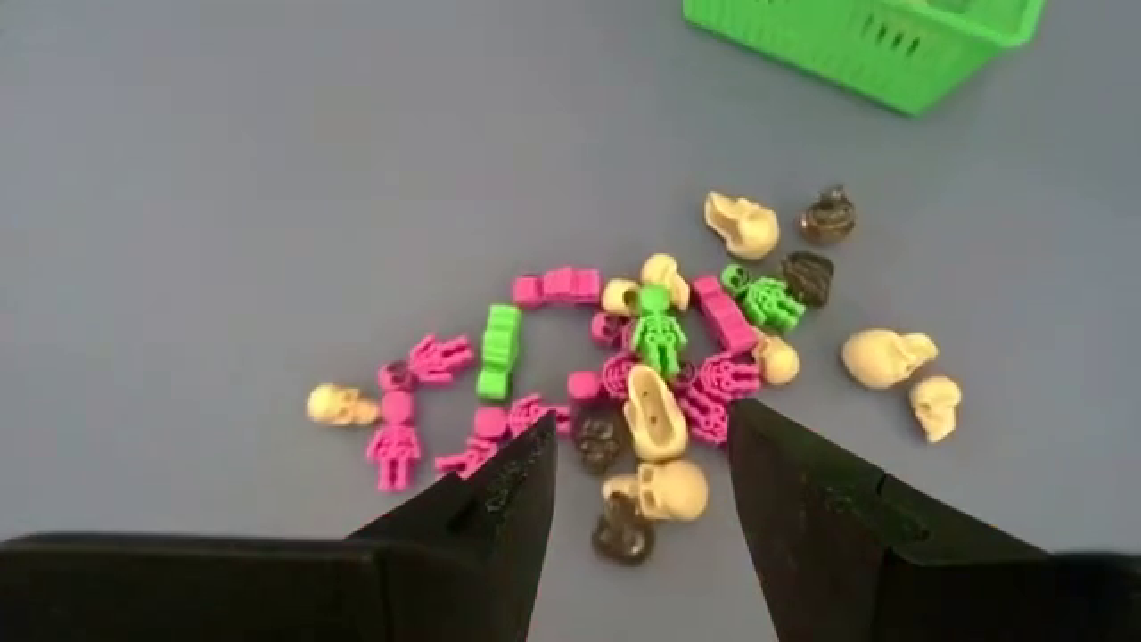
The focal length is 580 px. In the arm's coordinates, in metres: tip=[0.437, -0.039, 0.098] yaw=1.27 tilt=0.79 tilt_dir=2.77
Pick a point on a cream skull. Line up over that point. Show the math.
Cream skull: at (673, 491)
Spot straight below the gripper: (585, 506)
Offset right in the picture ~ 0.028 m
Offset up in the picture ~ 0.002 m
Picture right, in the arm's axes = (cos(yaw), sin(yaw)) = (cos(1.27), sin(1.27)) = (0.296, 0.955)
Picture up, in the arm's axes = (-sin(yaw), cos(yaw)) = (-0.955, 0.296)
Move = offset right * picture right + offset up * picture up = 0.028 * (0.296, 0.955) + 0.002 * (-0.955, 0.296) = (0.006, 0.027) m
New position = tip + move = (0.437, -0.039) + (0.006, 0.027) = (0.443, -0.012) m
Length of the move = sqrt(0.006**2 + 0.027**2) = 0.028 m
Lined up already (within 0.02 m)? 0.028 >= 0.02, so no
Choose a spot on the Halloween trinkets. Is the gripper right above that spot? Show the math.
Halloween trinkets: at (651, 377)
Spot straight below the gripper: (585, 506)
Offset right in the picture ~ 0.020 m
Offset up in the picture ~ 0.039 m
Picture right, in the arm's axes = (cos(yaw), sin(yaw)) = (cos(1.27), sin(1.27)) = (0.296, 0.955)
Picture up, in the arm's axes = (-sin(yaw), cos(yaw)) = (-0.955, 0.296)
Move = offset right * picture right + offset up * picture up = 0.020 * (0.296, 0.955) + 0.039 * (-0.955, 0.296) = (-0.031, 0.031) m
New position = tip + move = (0.437, -0.039) + (-0.031, 0.031) = (0.406, -0.008) m
Length of the move = sqrt((-0.031)**2 + 0.031**2) = 0.044 m
Lined up (within 0.02 m)? 0.044 >= 0.02, so no
